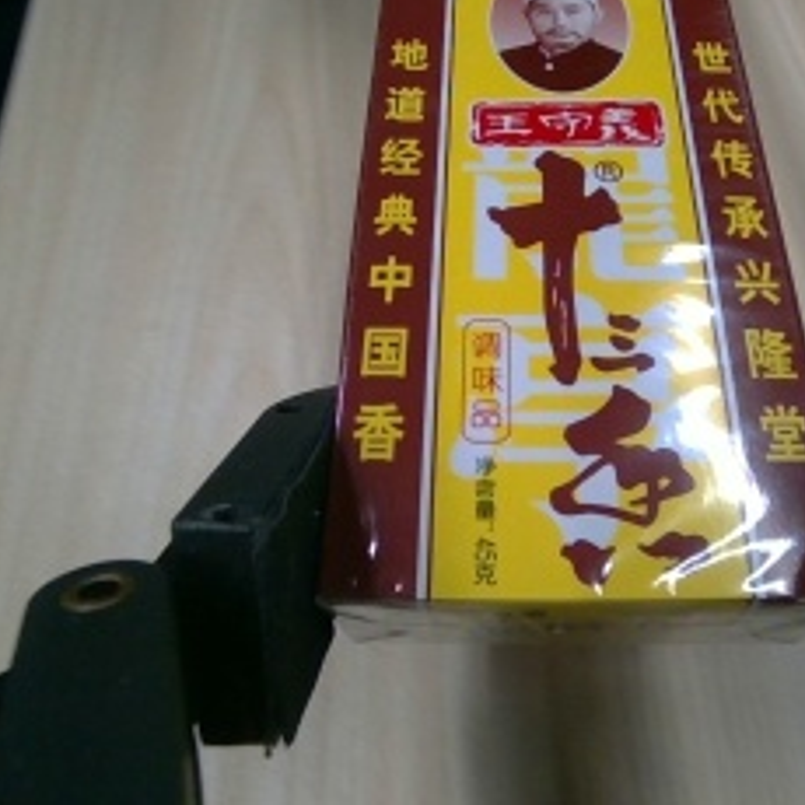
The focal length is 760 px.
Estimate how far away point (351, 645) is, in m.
0.136
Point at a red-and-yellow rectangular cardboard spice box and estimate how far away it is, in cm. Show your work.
Location: (579, 299)
Opposite edges: (353, 301), (789, 273)
Apparent size = sqrt((789 - 353)**2 + (301 - 273)**2) = 437 px
Real size ~ 5.2 cm
Distance from the camera = focal length * real size / apparent size = 760 * 5.2 / 437 = 9.0 cm
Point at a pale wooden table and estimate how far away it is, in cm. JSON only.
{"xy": [110, 316], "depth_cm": 16.4}
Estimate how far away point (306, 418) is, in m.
0.085
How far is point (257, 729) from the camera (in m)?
0.069
